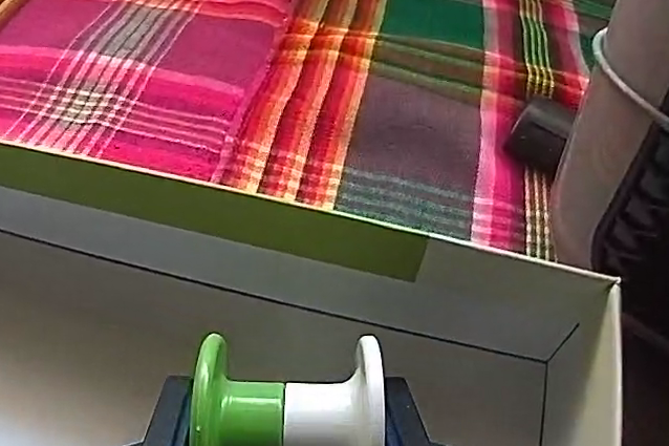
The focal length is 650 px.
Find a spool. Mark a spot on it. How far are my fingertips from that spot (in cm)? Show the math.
Where the fingertips would meet: pixel (283, 411), depth ~ 12.9 cm
Spool: pixel (244, 427), depth ~ 10.0 cm
Ahead = object depth - fingertip depth = 10.0 - 12.9 = -2.9 cm
Right of the fingertips ~ -0.6 cm
Down from the fingertips ~ -0.6 cm
Distance = sqrt(ahead**2 + right**2 + down**2) = sqrt((-2.9)**2 + (-0.6)**2 + (-0.6)**2) = 3.0 cm
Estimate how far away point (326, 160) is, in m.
0.173
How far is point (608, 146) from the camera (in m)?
0.113
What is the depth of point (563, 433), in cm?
11.3
